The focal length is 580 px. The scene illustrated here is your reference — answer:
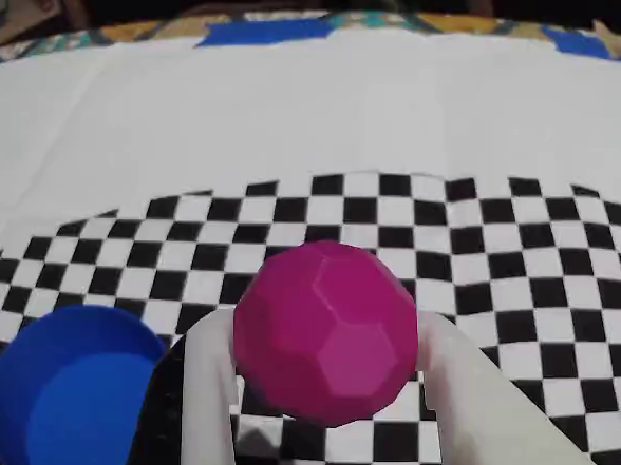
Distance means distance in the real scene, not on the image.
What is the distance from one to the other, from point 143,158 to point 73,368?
0.167 metres

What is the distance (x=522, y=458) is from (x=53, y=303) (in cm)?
29.5

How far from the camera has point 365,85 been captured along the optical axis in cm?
42.3

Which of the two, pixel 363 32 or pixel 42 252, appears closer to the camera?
pixel 42 252

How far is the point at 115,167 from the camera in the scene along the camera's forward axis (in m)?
0.383

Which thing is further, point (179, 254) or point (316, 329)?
point (179, 254)

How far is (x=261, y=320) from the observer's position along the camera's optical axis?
0.346 ft

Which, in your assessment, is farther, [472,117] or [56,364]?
[472,117]

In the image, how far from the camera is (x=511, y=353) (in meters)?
0.258

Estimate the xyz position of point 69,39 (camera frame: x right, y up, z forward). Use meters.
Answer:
(-0.271, 0.210, 0.546)

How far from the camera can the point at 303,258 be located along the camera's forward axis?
0.363 feet

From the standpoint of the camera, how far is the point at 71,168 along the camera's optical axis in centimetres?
38.9

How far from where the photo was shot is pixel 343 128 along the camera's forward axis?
1.276 feet

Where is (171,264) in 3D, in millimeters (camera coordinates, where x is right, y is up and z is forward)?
(-78, -18, 317)

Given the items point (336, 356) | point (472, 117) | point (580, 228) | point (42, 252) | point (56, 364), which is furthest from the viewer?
point (472, 117)

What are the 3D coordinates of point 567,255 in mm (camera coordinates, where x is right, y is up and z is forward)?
(140, -13, 293)

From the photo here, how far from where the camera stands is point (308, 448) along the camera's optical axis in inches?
9.36

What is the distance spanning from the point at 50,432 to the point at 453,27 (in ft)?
1.489

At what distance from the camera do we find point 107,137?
408 mm

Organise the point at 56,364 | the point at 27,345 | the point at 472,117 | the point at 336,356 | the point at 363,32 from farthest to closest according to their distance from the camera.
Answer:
1. the point at 363,32
2. the point at 472,117
3. the point at 56,364
4. the point at 27,345
5. the point at 336,356

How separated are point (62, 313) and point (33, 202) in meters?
0.151

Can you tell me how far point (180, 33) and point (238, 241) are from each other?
0.289 meters

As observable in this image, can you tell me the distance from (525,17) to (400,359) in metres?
0.566
